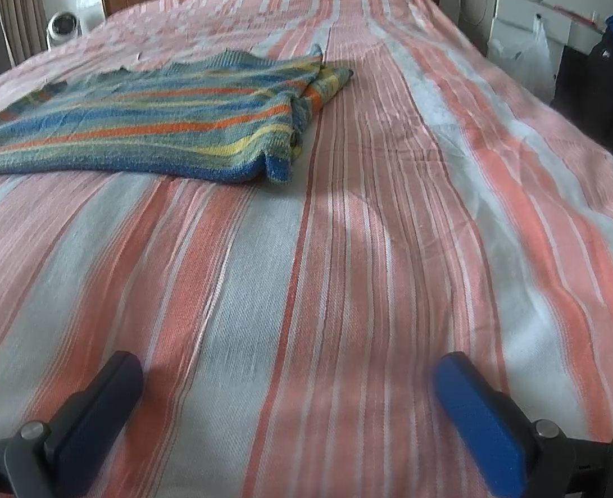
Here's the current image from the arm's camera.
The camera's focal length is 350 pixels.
Question: Looking at this photo, is the striped garment at (x=149, y=128) or the spot at (x=114, y=410) farther from where the picture was taken?
a. the spot at (x=114, y=410)
b. the striped garment at (x=149, y=128)
Answer: b

Question: Which of the spot at (x=373, y=159) and the spot at (x=253, y=322) is at the front, depth-wise?
a. the spot at (x=373, y=159)
b. the spot at (x=253, y=322)
Answer: b

Question: How far is the spot at (x=431, y=131) from me, looking through this camera?
a. 0.119 meters
b. 0.232 meters
Answer: b

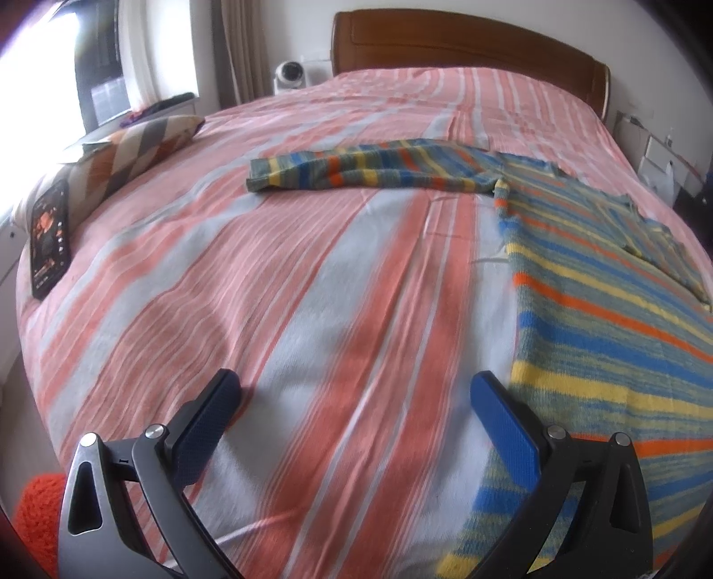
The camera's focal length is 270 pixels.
Question: Looking at this photo, is the bed at (x=311, y=290) or the spot at (x=296, y=484) farther from where the picture was taken?
a. the bed at (x=311, y=290)
b. the spot at (x=296, y=484)
Answer: a

Question: Which of the spot at (x=343, y=200) and the spot at (x=378, y=439) is at the front, depth-wise?
a. the spot at (x=378, y=439)
b. the spot at (x=343, y=200)
Answer: a

Question: How far is the spot at (x=532, y=145) from me, looking through this camera?
a. 0.229 meters
b. 0.392 meters
Answer: b

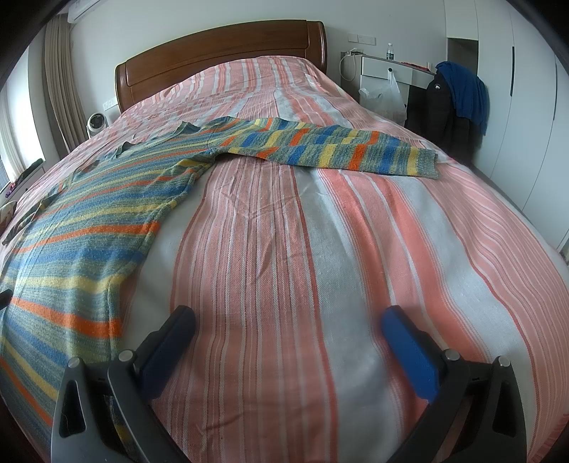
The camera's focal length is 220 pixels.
Question: Looking at this photo, is the spot at (x=283, y=152) or the bedspread at (x=320, y=249) farther from where the picture was taken?
a. the spot at (x=283, y=152)
b. the bedspread at (x=320, y=249)
Answer: a

Question: Which of the bed at (x=356, y=249) and the spot at (x=291, y=413) is at the front, depth-wise?
a. the spot at (x=291, y=413)
b. the bed at (x=356, y=249)
Answer: a

Question: How far is the spot at (x=394, y=135) from me, looking through this camera?
a. 0.598 meters
b. 0.260 meters
c. 0.909 meters
d. 0.394 meters
Answer: b

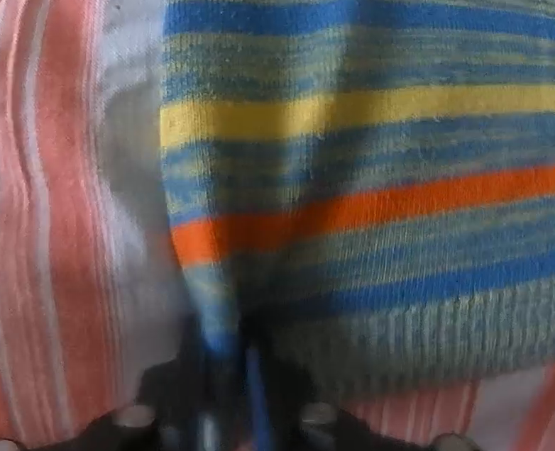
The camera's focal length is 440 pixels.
Question: How far is the stripy sweater at (x=437, y=90) from me, looking through this camera?
a. 0.167 meters
b. 0.113 meters
Answer: b

